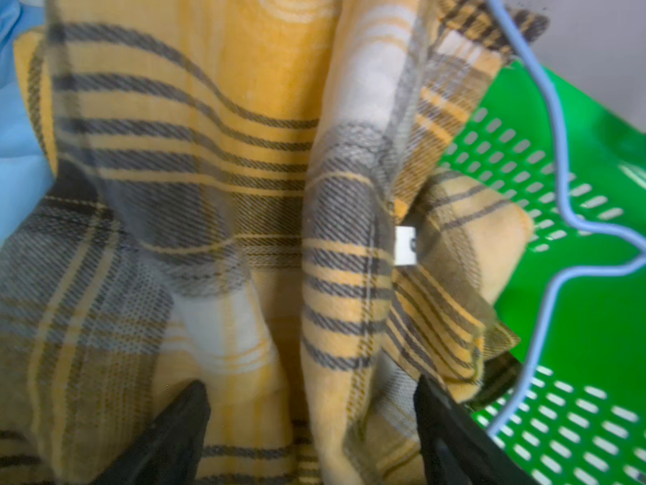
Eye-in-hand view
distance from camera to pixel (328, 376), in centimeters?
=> 7.3cm
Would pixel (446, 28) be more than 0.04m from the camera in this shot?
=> yes
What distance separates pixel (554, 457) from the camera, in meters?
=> 0.123m
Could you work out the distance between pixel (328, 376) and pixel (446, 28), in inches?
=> 4.5in
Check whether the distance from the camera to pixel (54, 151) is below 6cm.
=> no
